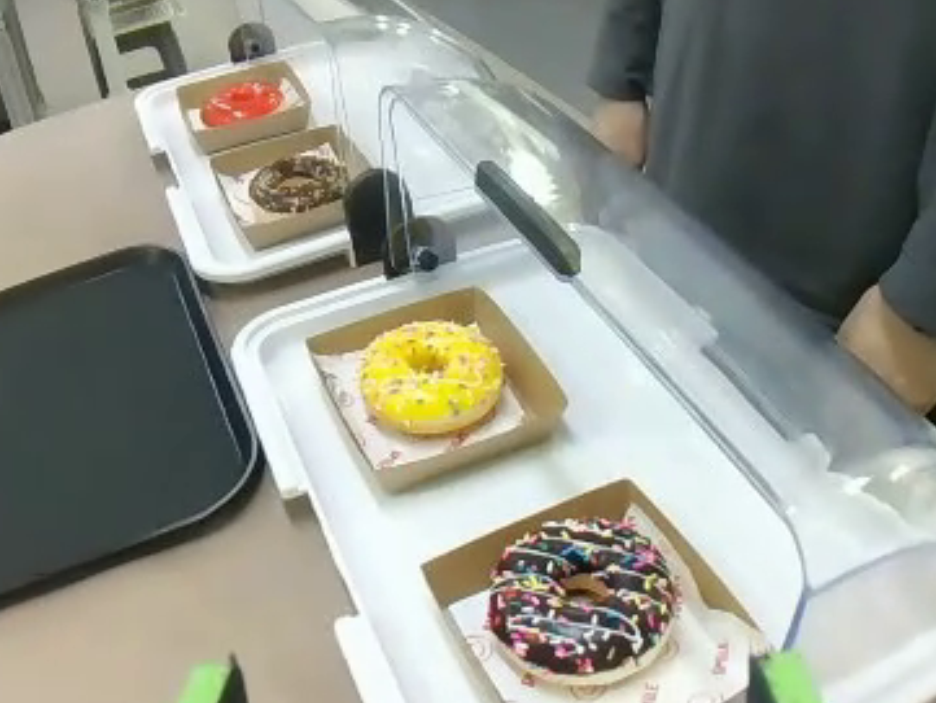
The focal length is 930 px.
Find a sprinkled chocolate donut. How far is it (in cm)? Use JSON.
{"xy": [582, 603], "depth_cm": 44.4}
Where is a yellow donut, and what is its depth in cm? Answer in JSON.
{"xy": [434, 380], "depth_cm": 57.6}
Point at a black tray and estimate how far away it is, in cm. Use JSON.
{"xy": [76, 434], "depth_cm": 62.2}
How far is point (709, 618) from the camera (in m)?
0.456
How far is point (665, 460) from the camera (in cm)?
56.0
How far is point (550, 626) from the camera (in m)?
0.441
